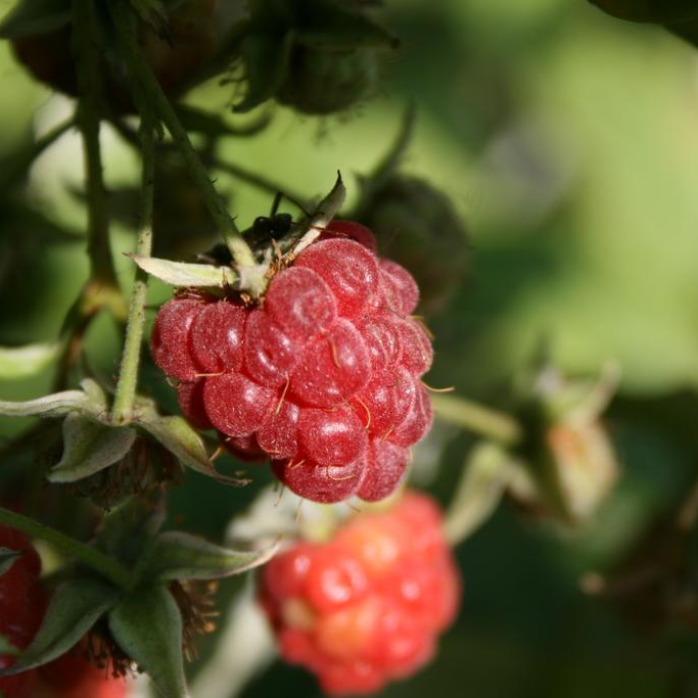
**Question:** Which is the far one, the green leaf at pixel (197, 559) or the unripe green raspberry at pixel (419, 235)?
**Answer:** The unripe green raspberry

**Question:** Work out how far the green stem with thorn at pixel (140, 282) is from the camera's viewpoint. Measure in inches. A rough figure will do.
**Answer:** 5 in

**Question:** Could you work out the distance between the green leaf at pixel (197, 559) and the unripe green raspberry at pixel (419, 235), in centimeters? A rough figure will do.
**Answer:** 4 cm

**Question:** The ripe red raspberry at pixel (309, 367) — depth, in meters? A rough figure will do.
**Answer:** 0.12 m

